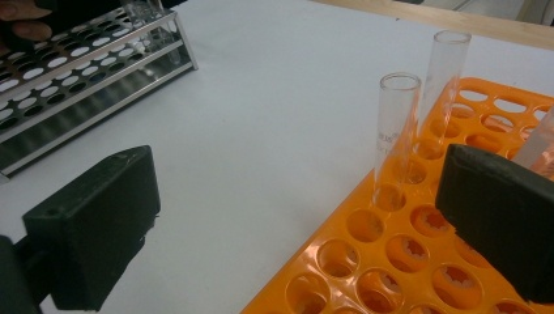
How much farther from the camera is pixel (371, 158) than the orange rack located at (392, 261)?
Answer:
Depth difference is 10.0 cm.
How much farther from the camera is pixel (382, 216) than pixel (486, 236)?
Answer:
Depth difference is 7.5 cm.
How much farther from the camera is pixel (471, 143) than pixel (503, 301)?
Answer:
Depth difference is 5.9 cm.
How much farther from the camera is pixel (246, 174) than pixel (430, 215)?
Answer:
Depth difference is 9.8 cm.
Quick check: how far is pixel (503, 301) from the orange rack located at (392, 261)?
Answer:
4.3 cm
